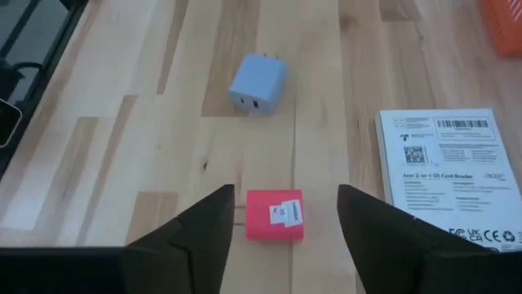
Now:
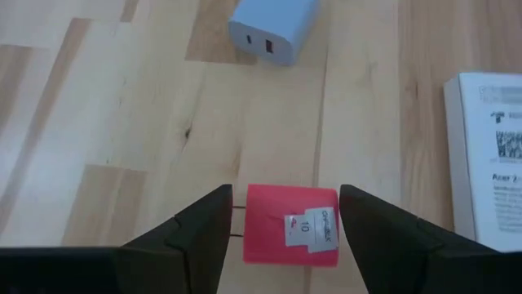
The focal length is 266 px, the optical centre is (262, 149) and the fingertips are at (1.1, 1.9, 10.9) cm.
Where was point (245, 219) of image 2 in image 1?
[246, 212]
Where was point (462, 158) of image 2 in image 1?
[386, 165]
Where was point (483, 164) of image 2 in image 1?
[397, 167]
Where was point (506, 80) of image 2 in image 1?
[409, 113]
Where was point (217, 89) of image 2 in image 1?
[223, 134]
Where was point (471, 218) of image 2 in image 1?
[392, 203]
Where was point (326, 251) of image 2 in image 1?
[295, 225]
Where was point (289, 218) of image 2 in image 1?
[272, 207]
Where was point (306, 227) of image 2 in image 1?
[282, 212]
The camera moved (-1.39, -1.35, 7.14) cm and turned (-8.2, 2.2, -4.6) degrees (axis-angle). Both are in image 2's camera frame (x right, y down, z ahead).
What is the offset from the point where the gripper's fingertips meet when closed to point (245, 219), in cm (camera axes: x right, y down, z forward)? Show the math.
Match in image 1: (246, 212)
Lens distortion: small
Corrected for the turn = (246, 212) rotated by (8.2, -2.2, 4.6) degrees = (233, 171)
Shift in y = 171 - 219 = -48 px
Pixels from centre = 171 - 149 = 22 px
Depth = (focal length × move down - pixels from centre × move ahead) / shift = (266 × (-1.35) - 22 × 7.14) / (-48) = (-359.1 - 157.08) / (-48) = -516.18 / (-48) = 10.8 cm
Right of the camera = (x - centre x) × depth / focal length = (245 - 262) × 10.8 / 266 = -0.7 cm
Down from the camera = (y - centre y) × depth / focal length = (219 - 149) × 10.8 / 266 = 2.8 cm
Offset = (right, down, depth) - fingertips = (-0.7, 2.8, 10.8) - (1.1, 1.9, 10.9) = (-1.8, 0.9, -0.1) cm
Between the fingers? yes
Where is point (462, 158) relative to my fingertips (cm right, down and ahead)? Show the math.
Match in image 1: (386, 165)
Lens distortion: small
Corrected for the turn = (386, 165) rotated by (8.2, -2.2, 4.6) degrees = (374, 136)
Shift in x = 374 - 462 = -88 px
Pixels from centre = 374 - 262 = 112 px
Depth = (focal length × move right - pixels from centre × move ahead) / shift = (266 × (-1.39) - 112 × 7.14) / (-88) = (-369.74 - 799.68) / (-88) = -1169.42 / (-88) = 13.3 cm
Right of the camera = (x - centre x) × depth / focal length = (462 - 262) × 13.3 / 266 = 10.0 cm
Down from the camera = (y - centre y) × depth / focal length = (158 - 149) × 13.3 / 266 = 0.5 cm
Offset = (right, down, depth) - fingertips = (10.0, 0.5, 13.3) - (1.1, 1.9, 10.9) = (8.9, -1.4, 2.4) cm
Between the fingers? no
